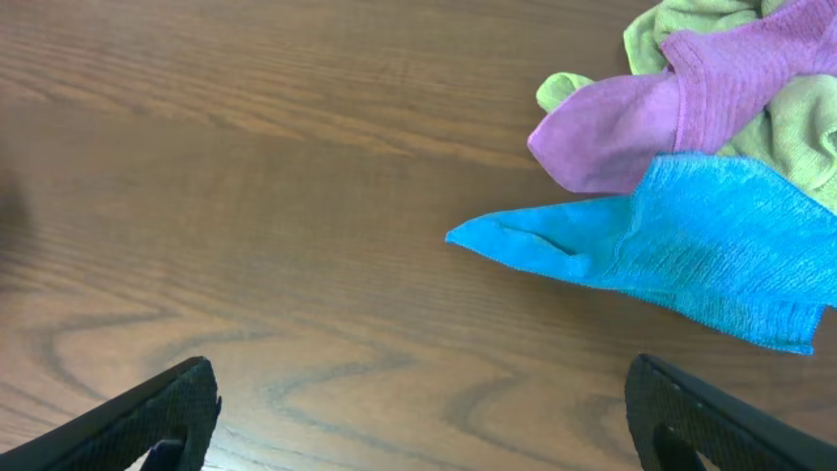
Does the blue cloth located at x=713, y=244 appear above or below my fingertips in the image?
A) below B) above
B
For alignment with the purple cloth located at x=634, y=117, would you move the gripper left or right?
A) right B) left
A
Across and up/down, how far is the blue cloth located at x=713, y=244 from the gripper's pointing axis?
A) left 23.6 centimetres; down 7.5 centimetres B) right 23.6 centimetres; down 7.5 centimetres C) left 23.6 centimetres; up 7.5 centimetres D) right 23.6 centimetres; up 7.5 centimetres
B
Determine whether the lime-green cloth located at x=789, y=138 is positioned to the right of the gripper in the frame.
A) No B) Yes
B
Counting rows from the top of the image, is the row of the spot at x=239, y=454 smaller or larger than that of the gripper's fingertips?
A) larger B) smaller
A
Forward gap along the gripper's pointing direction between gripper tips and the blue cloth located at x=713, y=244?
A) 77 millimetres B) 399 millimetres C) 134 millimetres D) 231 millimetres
D
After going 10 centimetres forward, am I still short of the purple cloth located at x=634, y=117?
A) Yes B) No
A
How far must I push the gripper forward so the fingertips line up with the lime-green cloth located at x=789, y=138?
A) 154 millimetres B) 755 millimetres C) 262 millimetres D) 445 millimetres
C
